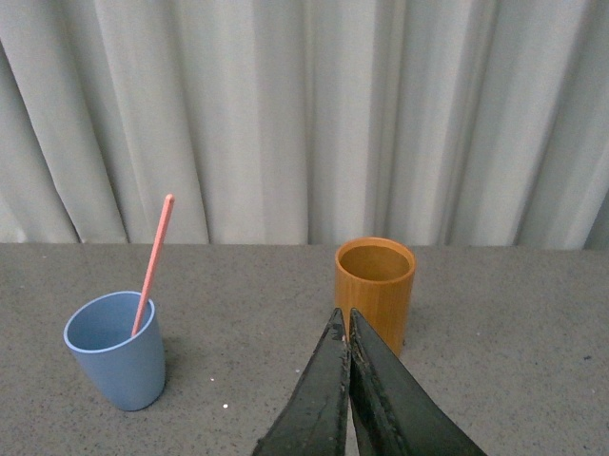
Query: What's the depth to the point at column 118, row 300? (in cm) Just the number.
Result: 38.2
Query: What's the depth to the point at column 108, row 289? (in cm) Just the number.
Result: 55.4
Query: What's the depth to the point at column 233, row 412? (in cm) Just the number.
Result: 38.2
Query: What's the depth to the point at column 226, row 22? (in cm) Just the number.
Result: 48.2
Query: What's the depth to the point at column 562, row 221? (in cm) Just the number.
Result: 63.9
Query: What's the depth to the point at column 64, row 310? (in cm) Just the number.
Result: 51.8
